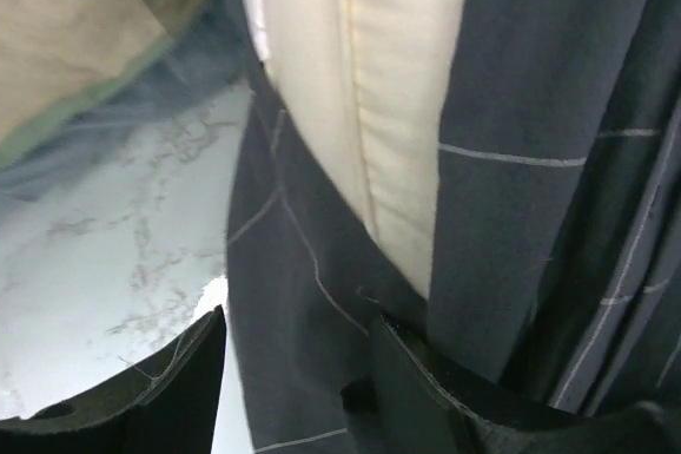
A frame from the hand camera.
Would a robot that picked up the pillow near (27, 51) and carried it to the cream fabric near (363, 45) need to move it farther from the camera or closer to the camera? closer
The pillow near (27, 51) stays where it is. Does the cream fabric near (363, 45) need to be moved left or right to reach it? left
